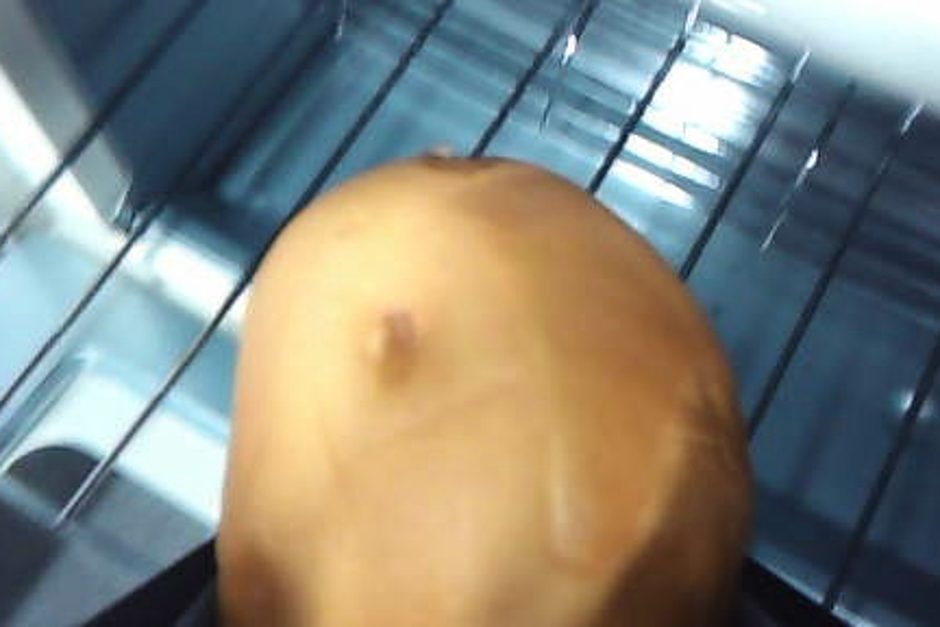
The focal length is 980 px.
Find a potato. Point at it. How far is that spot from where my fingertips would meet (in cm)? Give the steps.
Where the fingertips would meet: at (488, 598), depth: about 12.3 cm
Potato: at (477, 508), depth: about 8.3 cm
Ahead = object depth - fingertip depth = 8.3 - 12.3 = -4.0 cm
Right of the fingertips: about -0.1 cm
Down from the fingertips: about -1.7 cm
Straight-line distance = sqrt(ahead^2 + right^2 + down^2) = sqrt((-4.0)^2 + (-0.1)^2 + (-1.7)^2) = 4.3 cm
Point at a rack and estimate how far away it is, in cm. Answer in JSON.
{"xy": [906, 419], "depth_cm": 25.0}
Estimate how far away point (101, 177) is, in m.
0.21
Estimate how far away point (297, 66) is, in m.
0.25
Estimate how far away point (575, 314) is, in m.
0.09
